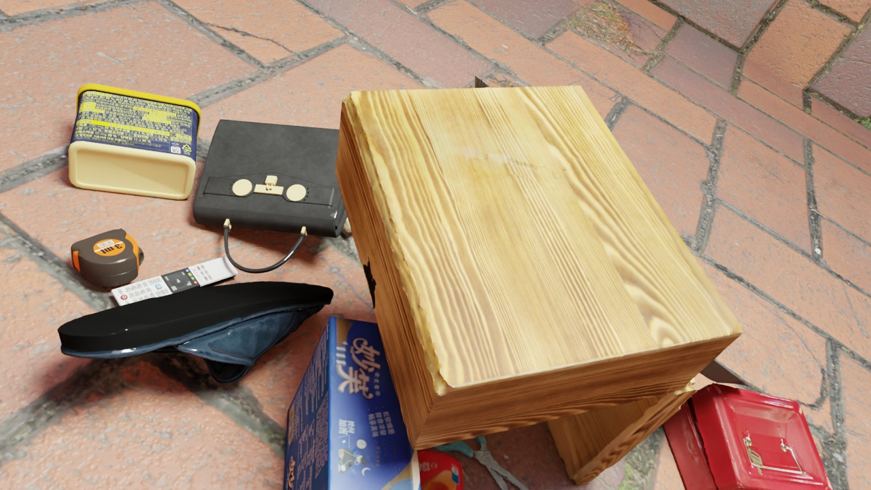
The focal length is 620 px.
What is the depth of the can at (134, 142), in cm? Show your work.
Endpoints: (71, 137), (196, 152)
True size: about 14.8 cm
Apparent size = sqrt((196 - 71)^2 + (152 - 137)^2) = 126 px
Distance from the camera = focal length * true size / apparent size = 620 * 14.8 / 126 = 72.8 cm
